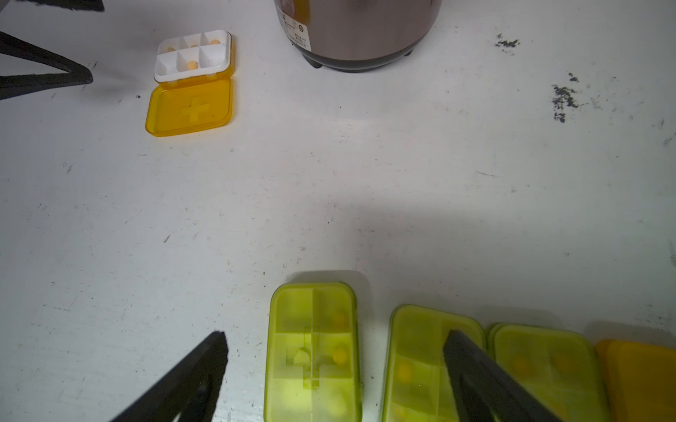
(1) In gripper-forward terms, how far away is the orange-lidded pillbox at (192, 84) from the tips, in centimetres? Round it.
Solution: 26
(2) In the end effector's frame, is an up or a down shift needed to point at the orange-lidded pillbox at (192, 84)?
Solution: up
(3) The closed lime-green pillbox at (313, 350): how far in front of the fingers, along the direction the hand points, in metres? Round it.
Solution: 0.05
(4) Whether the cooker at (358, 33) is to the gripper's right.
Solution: Yes.
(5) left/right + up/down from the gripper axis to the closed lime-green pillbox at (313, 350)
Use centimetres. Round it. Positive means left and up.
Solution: 2, -8
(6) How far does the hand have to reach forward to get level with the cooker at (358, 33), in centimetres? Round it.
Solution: 20
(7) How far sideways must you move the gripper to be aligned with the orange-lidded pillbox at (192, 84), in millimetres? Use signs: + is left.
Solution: 181
